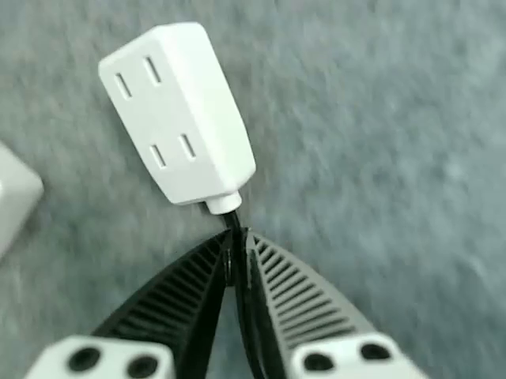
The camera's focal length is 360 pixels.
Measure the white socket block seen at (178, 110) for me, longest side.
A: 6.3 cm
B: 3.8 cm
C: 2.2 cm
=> A
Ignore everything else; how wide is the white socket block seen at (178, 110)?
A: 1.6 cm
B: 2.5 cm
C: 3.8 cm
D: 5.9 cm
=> C
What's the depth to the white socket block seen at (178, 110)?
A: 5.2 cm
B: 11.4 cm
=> B
